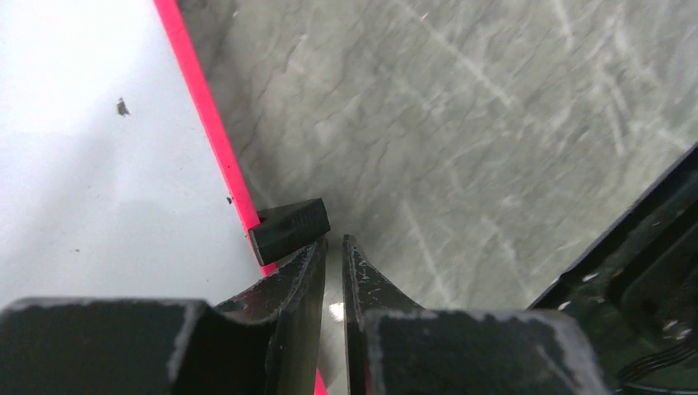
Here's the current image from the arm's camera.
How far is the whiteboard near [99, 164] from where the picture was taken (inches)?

5.4in.

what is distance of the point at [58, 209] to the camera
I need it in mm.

138mm.

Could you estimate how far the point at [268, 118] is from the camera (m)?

0.139m.

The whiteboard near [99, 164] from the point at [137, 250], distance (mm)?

37mm.

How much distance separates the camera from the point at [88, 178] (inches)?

5.4in.

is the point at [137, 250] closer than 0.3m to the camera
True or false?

True.

